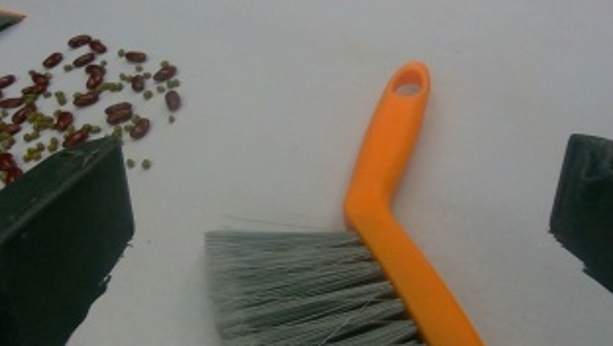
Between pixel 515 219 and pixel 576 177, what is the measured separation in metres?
0.115

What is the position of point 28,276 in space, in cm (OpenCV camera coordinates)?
(-3.9, 1.4, 6.0)

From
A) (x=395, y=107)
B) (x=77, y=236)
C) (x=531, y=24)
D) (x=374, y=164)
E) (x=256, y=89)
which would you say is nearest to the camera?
(x=77, y=236)

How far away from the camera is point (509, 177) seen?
198mm

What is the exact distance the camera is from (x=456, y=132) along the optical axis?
220 mm

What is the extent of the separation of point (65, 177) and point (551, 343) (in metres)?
0.158

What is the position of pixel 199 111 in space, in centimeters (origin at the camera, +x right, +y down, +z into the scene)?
(-6.3, -3.7, 25.2)

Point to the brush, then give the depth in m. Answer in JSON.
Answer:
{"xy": [386, 162], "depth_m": 0.192}

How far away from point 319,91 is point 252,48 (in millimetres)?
71

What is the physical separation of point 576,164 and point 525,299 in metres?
0.102

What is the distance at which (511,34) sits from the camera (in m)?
0.276

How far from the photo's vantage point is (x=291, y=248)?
175 mm

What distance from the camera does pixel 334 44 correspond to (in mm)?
287

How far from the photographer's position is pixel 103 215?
0.250 ft

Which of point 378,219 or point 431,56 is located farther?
point 431,56

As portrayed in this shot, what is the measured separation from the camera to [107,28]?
33.3cm

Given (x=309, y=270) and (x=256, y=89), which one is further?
(x=256, y=89)

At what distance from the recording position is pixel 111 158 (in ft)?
0.258
